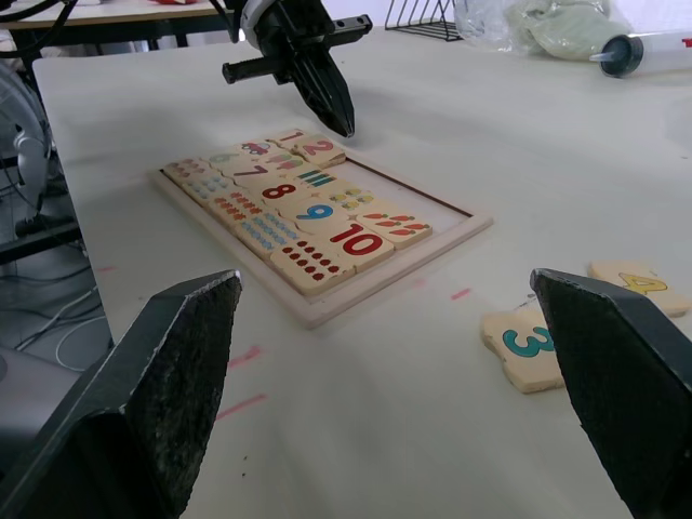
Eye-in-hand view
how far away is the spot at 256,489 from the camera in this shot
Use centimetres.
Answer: 12.2cm
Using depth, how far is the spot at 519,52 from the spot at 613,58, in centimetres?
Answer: 16.1cm
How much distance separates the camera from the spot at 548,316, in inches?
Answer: 3.8in
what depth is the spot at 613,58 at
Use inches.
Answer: 19.0in
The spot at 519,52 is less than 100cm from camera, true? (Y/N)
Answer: Y
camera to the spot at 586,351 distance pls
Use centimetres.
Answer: 8.0cm
